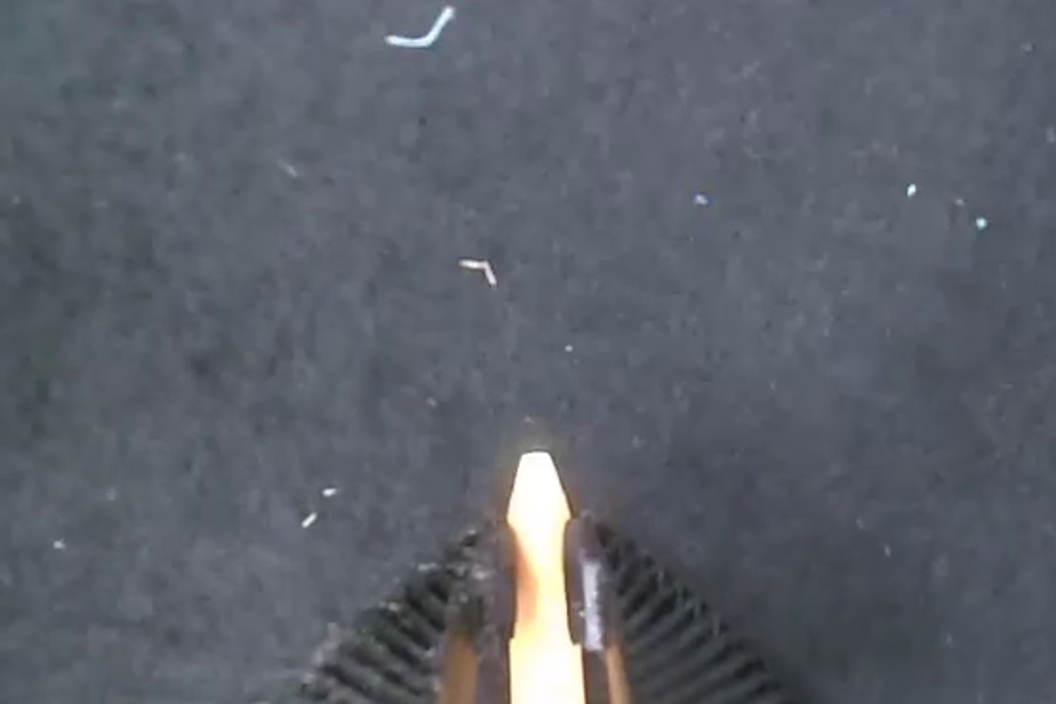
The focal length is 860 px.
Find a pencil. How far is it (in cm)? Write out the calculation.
Position in the image: (543, 493)
Opposite edges: (509, 676), (583, 672)
Span in the image = sqrt((583 - 509)^2 + (676 - 672)^2) = 74 px
True span ≈ 1.1 cm
Distance from the camera = focal length * true span / span in the image = 860 * 1.1 / 74 = 12.8 cm
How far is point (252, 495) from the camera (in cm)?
11.9
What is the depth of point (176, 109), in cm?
10.6
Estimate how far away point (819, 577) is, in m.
0.127
